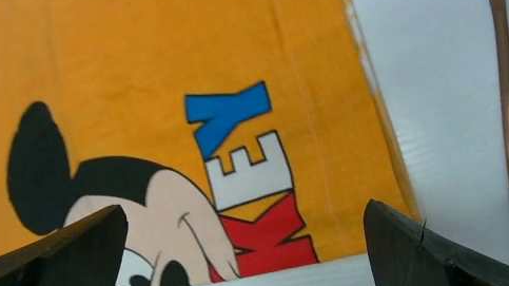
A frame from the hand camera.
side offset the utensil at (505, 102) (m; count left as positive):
-0.136
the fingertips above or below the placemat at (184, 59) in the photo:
below
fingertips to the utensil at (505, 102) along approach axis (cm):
8.1
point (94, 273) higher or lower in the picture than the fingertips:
lower
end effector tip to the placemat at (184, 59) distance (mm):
223
